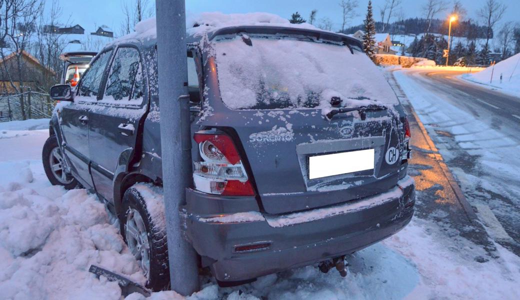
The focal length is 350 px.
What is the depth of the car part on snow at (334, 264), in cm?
239.6
